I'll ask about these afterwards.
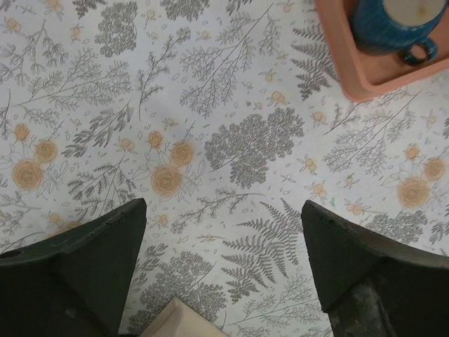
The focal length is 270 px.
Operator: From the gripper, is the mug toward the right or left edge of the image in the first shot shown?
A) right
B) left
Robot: A)
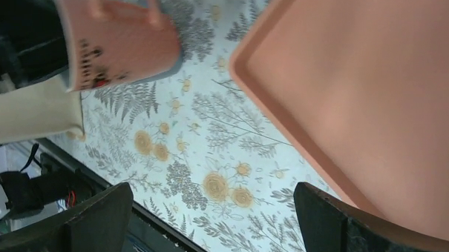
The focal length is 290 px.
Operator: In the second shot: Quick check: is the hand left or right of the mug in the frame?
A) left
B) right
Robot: B)
